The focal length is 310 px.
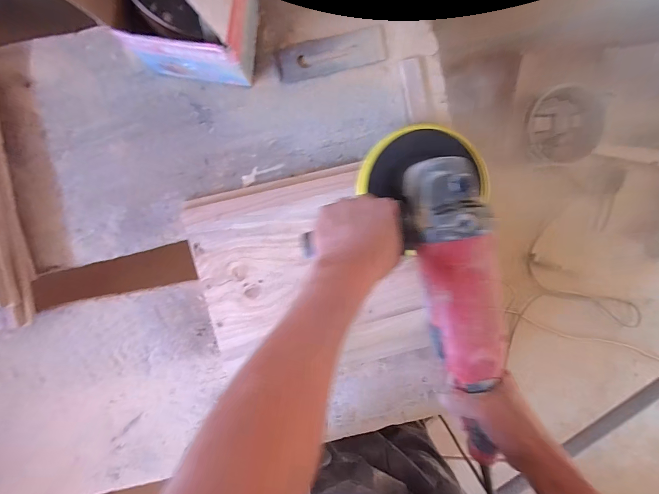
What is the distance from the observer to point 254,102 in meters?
0.43

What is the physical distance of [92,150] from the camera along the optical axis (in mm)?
433

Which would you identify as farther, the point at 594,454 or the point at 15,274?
the point at 594,454

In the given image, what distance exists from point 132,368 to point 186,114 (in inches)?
15.25

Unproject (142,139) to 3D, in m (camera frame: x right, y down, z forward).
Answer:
(-0.263, -0.152, 0.434)

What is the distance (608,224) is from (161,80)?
1.53 metres

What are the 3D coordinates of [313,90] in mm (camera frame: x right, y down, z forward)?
(-22, -217, 428)

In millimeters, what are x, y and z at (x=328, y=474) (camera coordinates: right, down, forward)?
(-1, 335, 454)

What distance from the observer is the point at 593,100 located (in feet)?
3.39

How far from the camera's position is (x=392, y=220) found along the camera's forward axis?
1.058 ft

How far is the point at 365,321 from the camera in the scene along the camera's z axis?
46.3 cm

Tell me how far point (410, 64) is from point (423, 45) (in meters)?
0.04

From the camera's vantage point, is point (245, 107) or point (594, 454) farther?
point (594, 454)

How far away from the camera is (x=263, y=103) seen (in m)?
0.43

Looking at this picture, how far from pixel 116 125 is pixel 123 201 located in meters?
0.11

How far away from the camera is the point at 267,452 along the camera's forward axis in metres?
0.19

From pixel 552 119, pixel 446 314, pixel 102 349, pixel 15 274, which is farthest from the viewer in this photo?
pixel 552 119

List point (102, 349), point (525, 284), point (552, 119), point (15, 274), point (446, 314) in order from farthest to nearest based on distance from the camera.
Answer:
point (525, 284) > point (552, 119) > point (102, 349) > point (15, 274) > point (446, 314)

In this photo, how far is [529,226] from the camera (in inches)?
46.89

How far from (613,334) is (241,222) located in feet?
5.18

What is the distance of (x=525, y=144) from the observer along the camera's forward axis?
110.1cm

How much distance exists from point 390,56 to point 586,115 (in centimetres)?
104.2
